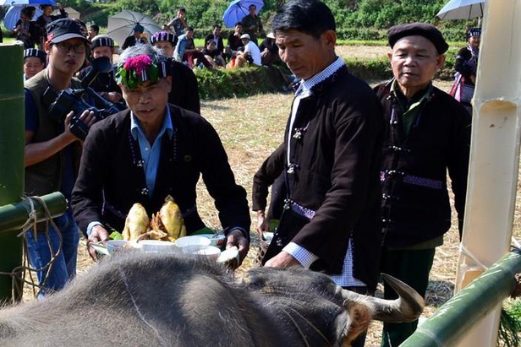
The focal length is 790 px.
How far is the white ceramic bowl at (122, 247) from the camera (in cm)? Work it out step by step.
Endpoints: (106, 249), (138, 244)
True span: about 12.5 cm
Span in the image = sqrt((138 - 106)^2 + (249 - 244)^2) = 32 px
Distance from the camera = focal length * true span / span in the image = 790 * 12.5 / 32 = 308.6 cm
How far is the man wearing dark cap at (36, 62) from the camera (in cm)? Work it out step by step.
Endpoints: (29, 48), (29, 78)
True span: about 26.9 cm
Span in the image = 78 - 48 = 30 px
Distance from the camera = focal length * true span / span in the image = 790 * 26.9 / 30 = 708.4 cm
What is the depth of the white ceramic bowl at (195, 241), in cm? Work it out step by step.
Endpoints: (174, 242), (210, 240)
True span: about 14.5 cm
Span in the image = sqrt((210 - 174)^2 + (242 - 240)^2) = 36 px
Distance from the camera = focal length * true span / span in the image = 790 * 14.5 / 36 = 318.2 cm
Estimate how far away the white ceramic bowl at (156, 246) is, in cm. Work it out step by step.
Endpoints: (139, 245), (177, 246)
True span: about 14.3 cm
Span in the image = sqrt((177 - 139)^2 + (246 - 245)^2) = 38 px
Distance from the camera = focal length * true span / span in the image = 790 * 14.3 / 38 = 297.3 cm
